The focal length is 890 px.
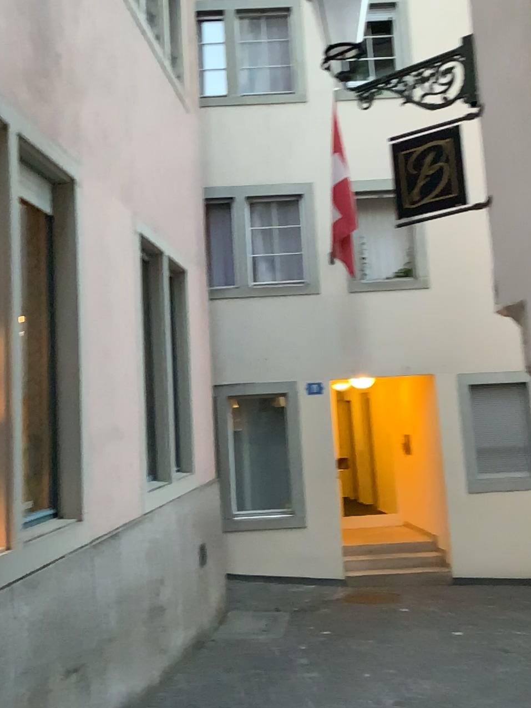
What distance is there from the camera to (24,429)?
4.57 meters

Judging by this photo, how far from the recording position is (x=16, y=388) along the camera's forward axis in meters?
4.33

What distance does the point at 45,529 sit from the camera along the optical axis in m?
4.67

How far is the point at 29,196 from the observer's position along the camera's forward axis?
467 centimetres

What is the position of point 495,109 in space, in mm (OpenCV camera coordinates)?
(1231, -1309, 4656)

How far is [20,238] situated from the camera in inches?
180

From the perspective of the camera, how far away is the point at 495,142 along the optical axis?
4.68 metres

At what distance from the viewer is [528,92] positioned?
413 centimetres

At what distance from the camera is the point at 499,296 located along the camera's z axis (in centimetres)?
490

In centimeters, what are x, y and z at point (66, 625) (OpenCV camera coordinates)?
(-101, 137, 464)

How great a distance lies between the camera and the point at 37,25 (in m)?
4.76
